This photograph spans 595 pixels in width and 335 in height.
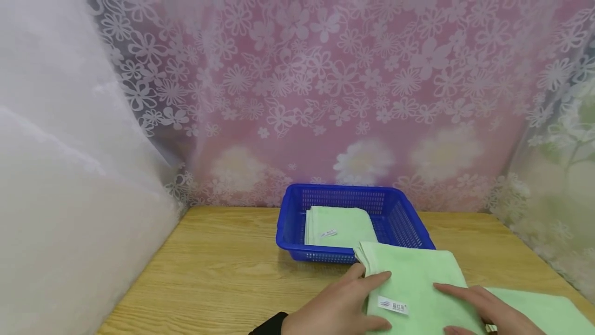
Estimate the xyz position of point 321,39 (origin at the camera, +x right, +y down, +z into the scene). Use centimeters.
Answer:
(6.0, -29.8, 47.2)

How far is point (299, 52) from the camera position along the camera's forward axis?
497 millimetres

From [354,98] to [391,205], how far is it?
0.380 meters

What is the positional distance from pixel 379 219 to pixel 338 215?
0.164 m

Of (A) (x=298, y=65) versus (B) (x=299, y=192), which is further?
(B) (x=299, y=192)

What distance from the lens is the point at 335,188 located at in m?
0.696

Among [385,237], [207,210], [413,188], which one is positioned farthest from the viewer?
[207,210]

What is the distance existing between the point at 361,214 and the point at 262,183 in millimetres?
316

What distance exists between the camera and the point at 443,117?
55.5cm

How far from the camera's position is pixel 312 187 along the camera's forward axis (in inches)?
27.57

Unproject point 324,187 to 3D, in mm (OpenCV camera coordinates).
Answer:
(97, 68, 697)

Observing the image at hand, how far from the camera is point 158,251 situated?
1.999 feet

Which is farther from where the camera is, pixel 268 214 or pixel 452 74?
pixel 268 214

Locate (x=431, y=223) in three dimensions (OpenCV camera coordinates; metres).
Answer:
(0.422, 0.189, 0.684)

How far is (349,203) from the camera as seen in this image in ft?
2.349

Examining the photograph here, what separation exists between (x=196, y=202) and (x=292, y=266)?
42.5cm

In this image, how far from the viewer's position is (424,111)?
0.551 meters

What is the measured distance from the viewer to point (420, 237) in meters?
0.523

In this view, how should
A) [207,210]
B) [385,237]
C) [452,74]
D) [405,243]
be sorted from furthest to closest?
[207,210] → [385,237] → [405,243] → [452,74]

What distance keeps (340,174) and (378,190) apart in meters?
0.128

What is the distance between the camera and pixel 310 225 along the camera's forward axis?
2.094 ft

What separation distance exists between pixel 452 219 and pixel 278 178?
0.566 m

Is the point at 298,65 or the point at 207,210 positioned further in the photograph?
the point at 207,210
